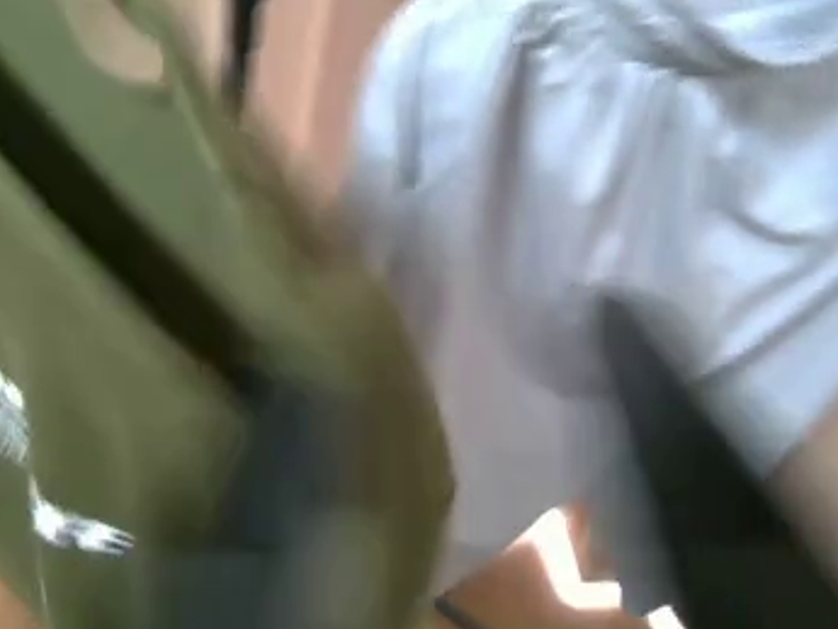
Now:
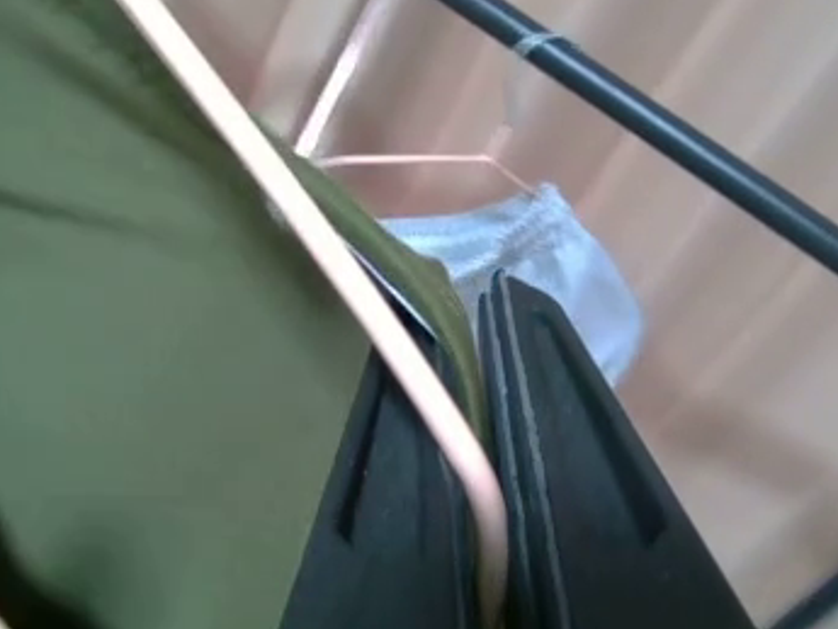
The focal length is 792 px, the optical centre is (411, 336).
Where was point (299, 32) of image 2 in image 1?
out of view
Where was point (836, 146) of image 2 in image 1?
out of view
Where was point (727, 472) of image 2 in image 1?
out of view
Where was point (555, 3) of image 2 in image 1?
out of view
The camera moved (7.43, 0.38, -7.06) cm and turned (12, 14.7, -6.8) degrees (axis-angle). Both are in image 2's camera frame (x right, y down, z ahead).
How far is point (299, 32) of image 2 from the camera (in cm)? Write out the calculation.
Match in image 1: out of view, so can't triangulate
Depth by eye ≈ 69.7 cm
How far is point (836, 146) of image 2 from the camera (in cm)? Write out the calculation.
Match in image 1: out of view, so can't triangulate
Depth by eye ≈ 56.7 cm
